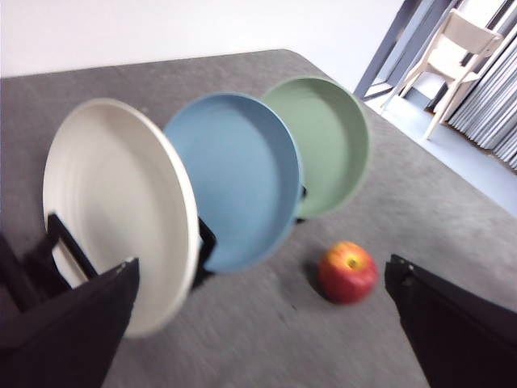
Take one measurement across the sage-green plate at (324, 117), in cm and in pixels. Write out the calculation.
Actual size ≈ 19.2 cm
Opposite edges: (304, 77), (343, 203)
Size in the image = √((343 - 304)² + (203 - 77)²) = 132 px
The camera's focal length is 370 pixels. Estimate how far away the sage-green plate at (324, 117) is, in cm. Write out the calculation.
Distance = focal length · actual size / size in the image = 370 · 19.2 / 132 = 53.8 cm
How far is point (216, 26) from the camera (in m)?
0.813
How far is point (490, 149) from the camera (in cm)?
317.5
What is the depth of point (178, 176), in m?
0.293
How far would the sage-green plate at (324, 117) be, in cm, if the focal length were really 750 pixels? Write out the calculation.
Distance = focal length · actual size / size in the image = 750 · 19.2 / 132 = 109.1 cm
